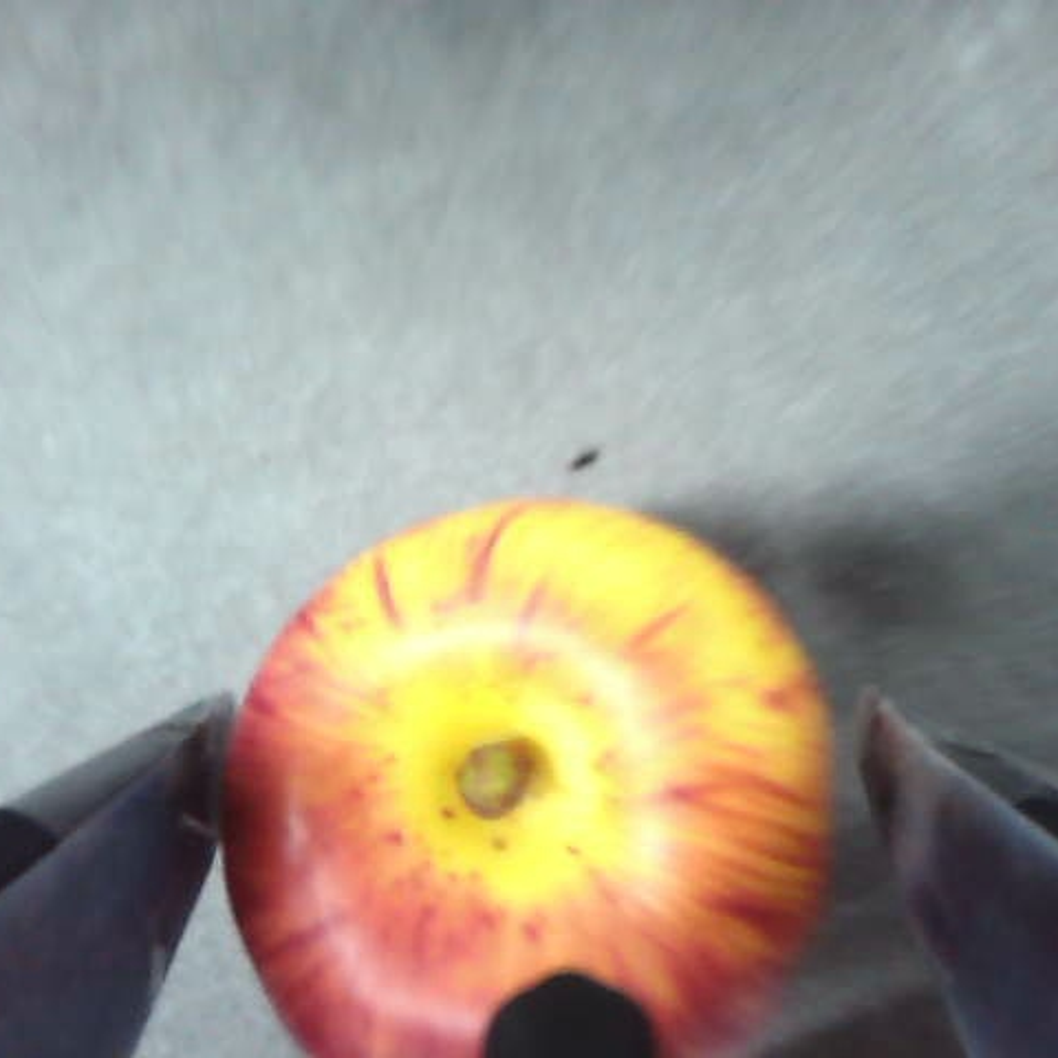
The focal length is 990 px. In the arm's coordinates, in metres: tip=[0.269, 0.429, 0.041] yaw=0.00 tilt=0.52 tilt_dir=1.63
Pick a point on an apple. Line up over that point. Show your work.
Apple: pixel (523, 781)
Going straight down, the gripper lands at: (552, 717)
Gap right in the image ≈ -0.002 m
Gap up in the image ≈ -0.005 m
Image right, in the arm's axes = (cos(yaw), sin(yaw)) = (cos(0.00), sin(0.00)) = (1.000, 0.000)
Image up, in the arm's axes = (-sin(yaw), cos(yaw)) = (0.000, 1.000)
Move = gap right × image right + gap up × image up = -0.002 × (1.000, 0.000) + (-0.005) × (0.000, 1.000) = (-0.002, -0.005) m
Target = tip + move = (0.269, 0.429) + (-0.002, -0.005) = (0.267, 0.424) m
Distance to move = √((-0.002)² + (-0.005)²) = 0.005 m
Lined up to begin with (within 0.02 m)? 0.005 < 0.02, so yes
